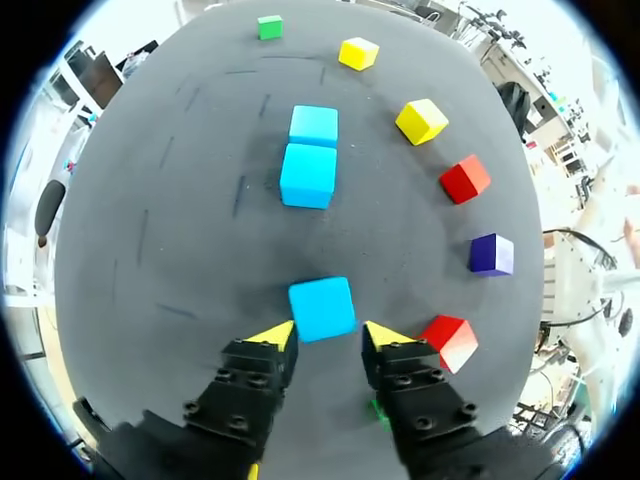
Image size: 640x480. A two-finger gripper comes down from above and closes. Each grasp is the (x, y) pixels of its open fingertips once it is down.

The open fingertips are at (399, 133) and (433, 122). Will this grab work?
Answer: Yes

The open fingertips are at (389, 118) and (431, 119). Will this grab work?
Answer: Yes

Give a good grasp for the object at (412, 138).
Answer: [[395, 105], [435, 154]]

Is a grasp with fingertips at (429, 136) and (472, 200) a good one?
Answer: No

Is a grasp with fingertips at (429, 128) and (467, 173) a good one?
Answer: No

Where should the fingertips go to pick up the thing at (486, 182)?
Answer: [[428, 161], [485, 203]]

